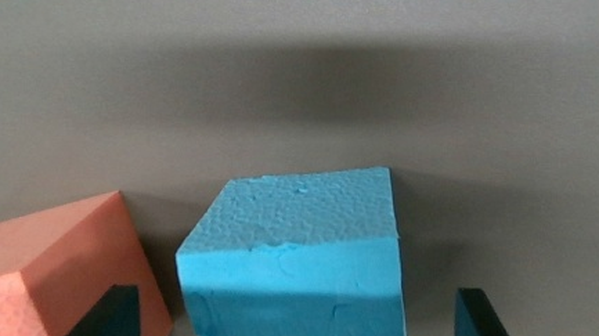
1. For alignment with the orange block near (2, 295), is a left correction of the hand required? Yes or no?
Yes
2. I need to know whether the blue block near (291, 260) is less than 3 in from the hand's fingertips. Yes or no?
Yes
